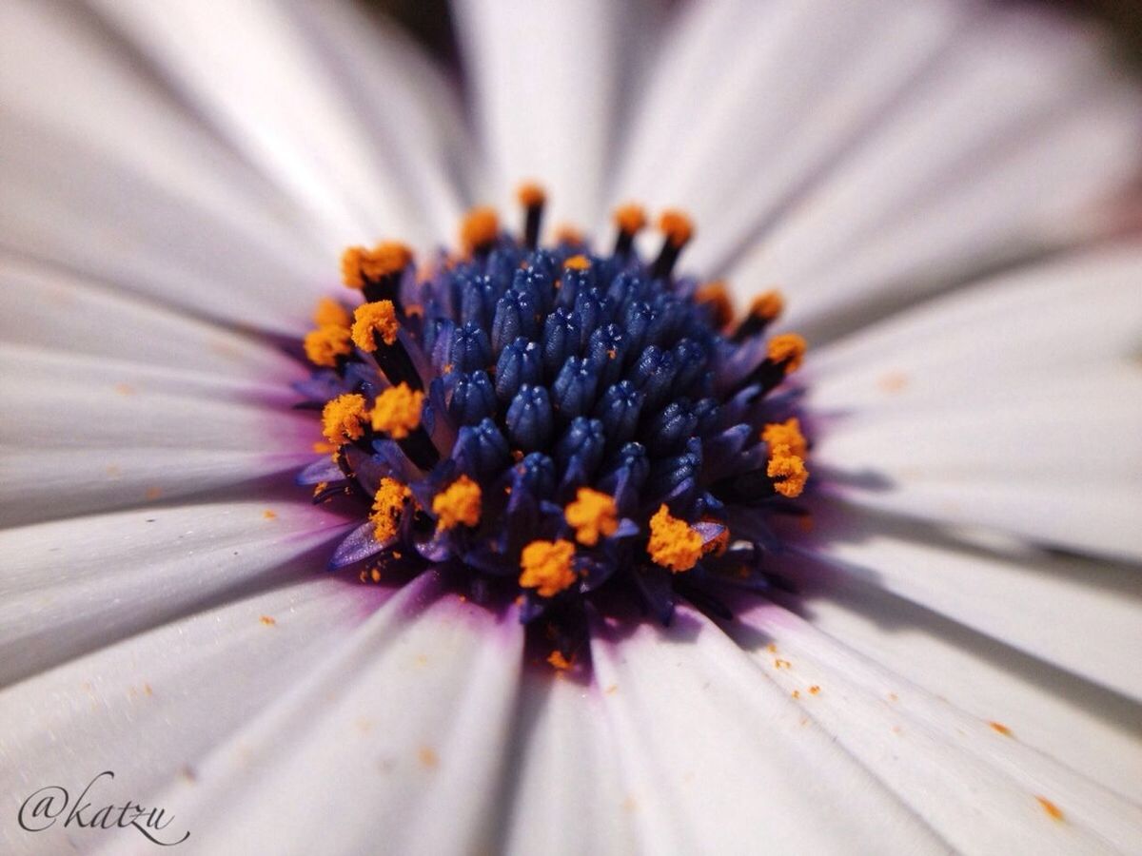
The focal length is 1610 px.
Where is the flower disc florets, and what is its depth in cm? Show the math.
Pixel: (555, 421)
Endpoints: (315, 373), (805, 476)
Apparent size = sqrt((805 - 315)**2 + (476 - 373)**2) = 501 px
Real size ~ 1.3 cm
Distance = focal length * real size / apparent size = 1610 * 1.3 / 501 = 4.2 cm
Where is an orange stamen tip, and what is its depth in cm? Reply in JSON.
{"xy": [373, 262], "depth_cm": 4.6}
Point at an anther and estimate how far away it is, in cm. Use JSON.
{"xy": [672, 242], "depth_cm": 5.0}
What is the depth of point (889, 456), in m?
0.05
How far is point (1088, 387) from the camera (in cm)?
4.8
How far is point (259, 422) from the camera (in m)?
0.04
